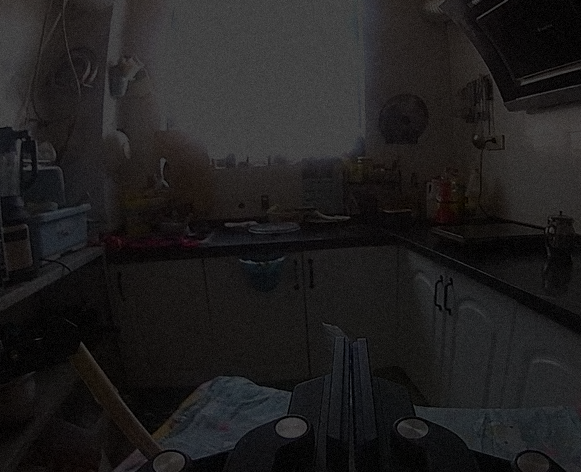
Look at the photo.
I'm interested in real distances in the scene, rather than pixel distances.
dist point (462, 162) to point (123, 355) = 2.00 metres
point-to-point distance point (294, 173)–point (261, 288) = 0.81 metres
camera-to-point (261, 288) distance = 1.53 metres
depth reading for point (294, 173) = 2.11 metres
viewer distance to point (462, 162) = 2.01 metres
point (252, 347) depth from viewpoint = 1.64 metres
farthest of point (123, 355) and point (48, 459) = point (123, 355)
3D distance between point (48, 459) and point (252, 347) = 0.99 metres
